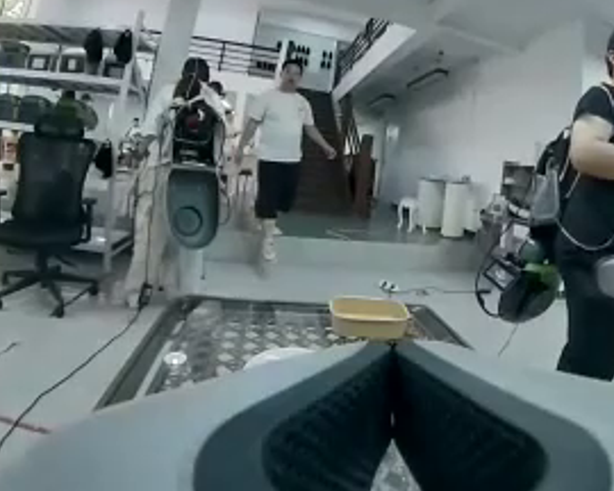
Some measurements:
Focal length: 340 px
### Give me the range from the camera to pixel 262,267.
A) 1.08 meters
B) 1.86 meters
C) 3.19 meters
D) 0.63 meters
C

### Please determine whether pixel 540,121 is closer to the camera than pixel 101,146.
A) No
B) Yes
A

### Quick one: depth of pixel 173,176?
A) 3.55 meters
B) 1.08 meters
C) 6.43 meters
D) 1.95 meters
D

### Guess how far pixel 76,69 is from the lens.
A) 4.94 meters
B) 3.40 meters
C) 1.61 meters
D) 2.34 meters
D

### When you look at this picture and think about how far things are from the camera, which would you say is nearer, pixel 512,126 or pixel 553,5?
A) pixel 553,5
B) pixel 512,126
A

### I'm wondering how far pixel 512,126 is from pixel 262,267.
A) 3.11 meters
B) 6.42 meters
A

